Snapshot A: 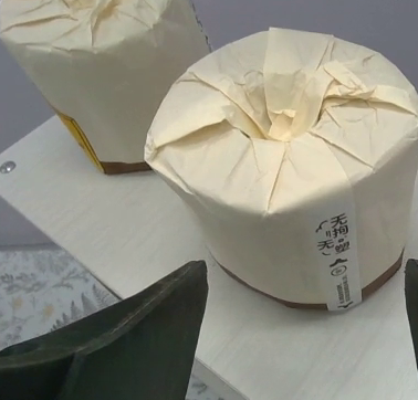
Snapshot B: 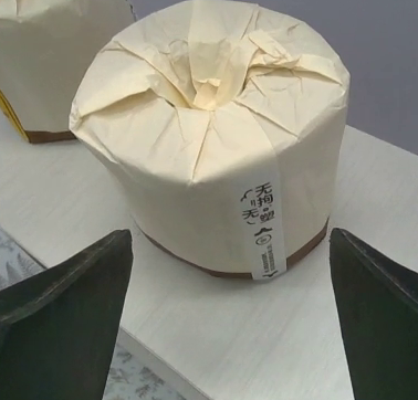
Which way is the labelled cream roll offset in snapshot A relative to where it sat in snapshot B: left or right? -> right
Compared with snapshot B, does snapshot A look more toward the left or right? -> left
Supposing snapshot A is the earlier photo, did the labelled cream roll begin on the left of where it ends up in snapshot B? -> no
